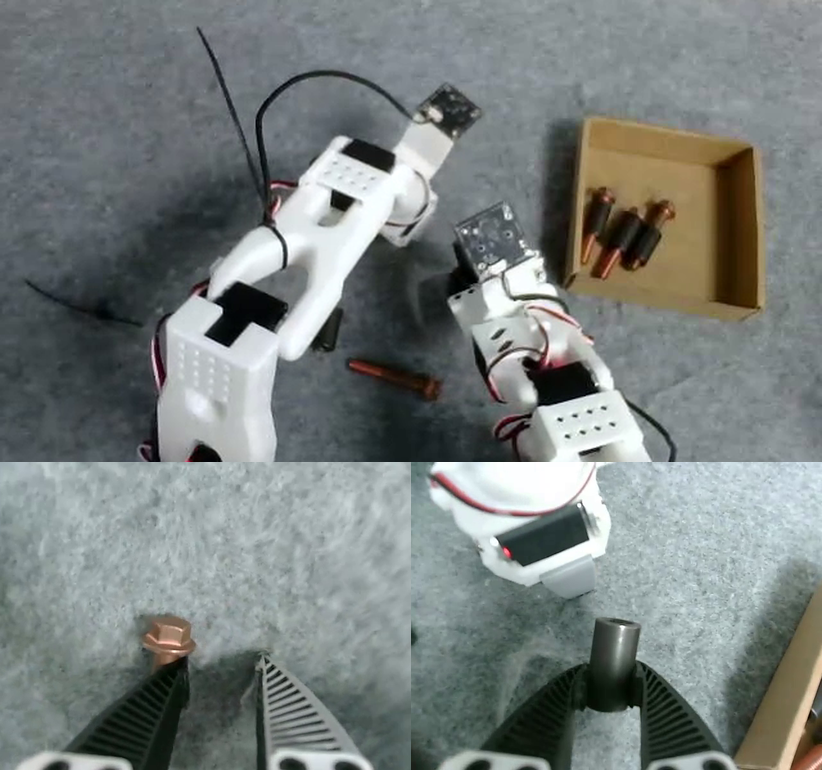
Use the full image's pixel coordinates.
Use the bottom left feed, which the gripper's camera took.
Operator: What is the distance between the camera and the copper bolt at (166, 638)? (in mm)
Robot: 111 mm
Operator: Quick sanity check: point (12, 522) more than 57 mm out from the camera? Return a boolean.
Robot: True
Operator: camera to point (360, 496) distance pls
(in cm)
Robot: 11 cm
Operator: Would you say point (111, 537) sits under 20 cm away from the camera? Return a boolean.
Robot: True
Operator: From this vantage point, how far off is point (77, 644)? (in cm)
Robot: 13 cm
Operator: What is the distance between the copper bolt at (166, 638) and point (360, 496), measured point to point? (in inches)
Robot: 3 in
